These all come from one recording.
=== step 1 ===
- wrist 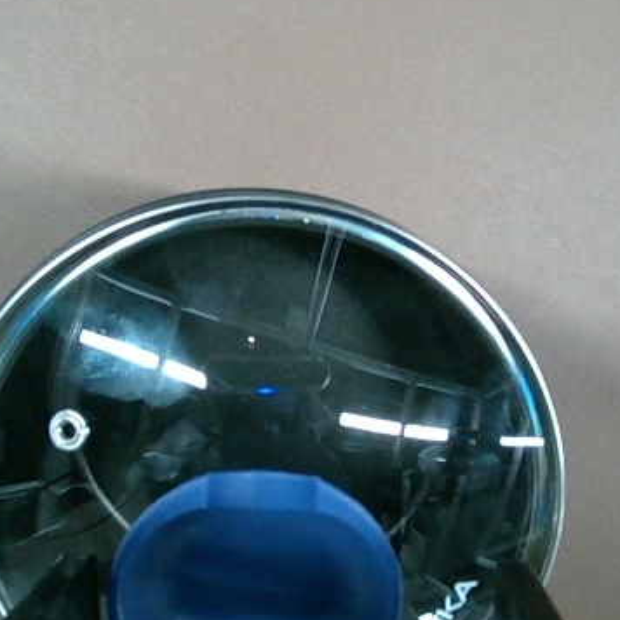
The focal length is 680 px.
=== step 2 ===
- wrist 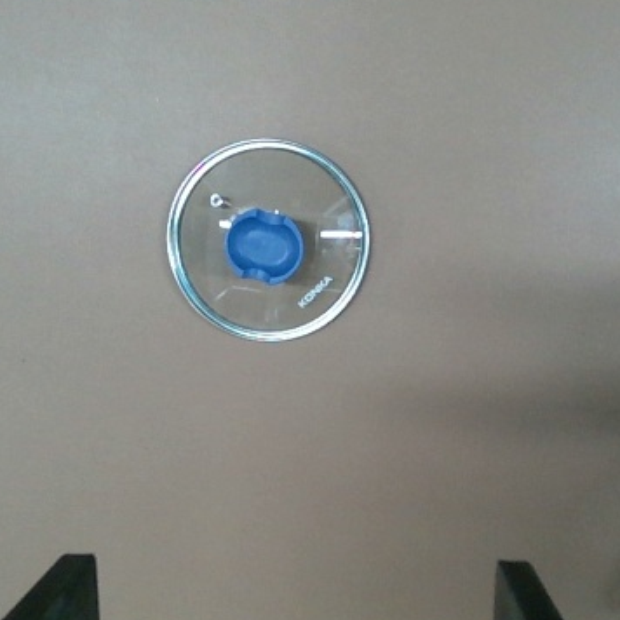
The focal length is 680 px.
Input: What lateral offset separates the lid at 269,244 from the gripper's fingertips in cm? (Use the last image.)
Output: Best guess: 4.6 centimeters to the left.
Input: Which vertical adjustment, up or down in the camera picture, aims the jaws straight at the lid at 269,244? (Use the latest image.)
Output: Up, in its own frame.
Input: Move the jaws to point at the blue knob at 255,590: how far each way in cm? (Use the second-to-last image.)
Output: 0.8 centimeters to the left and 1.0 centimeters up should do it.
